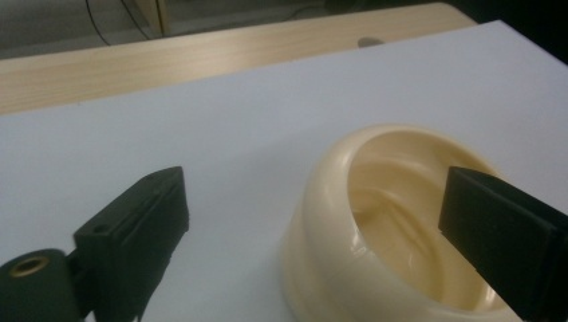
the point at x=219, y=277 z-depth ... 179 mm.
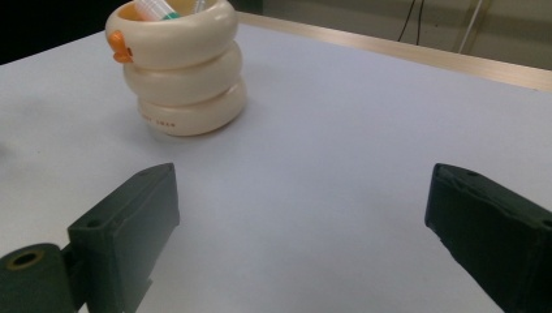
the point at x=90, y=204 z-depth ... 205 mm.
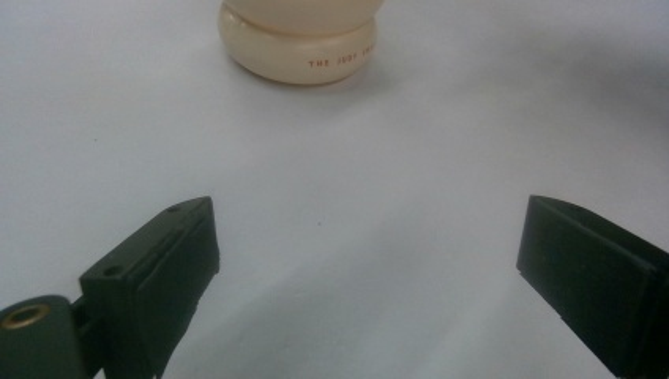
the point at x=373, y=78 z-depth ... 234 mm.
